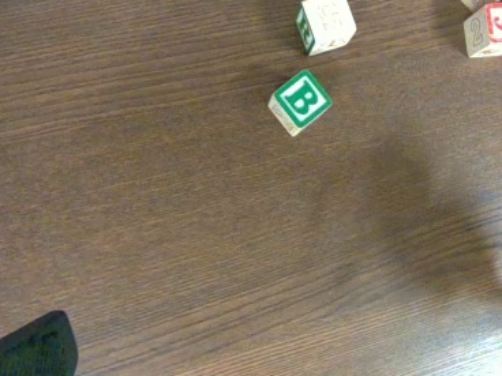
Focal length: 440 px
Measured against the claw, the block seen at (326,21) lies right.
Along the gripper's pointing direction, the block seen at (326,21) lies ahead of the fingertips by 9.6 inches.
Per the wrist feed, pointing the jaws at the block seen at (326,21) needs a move up.
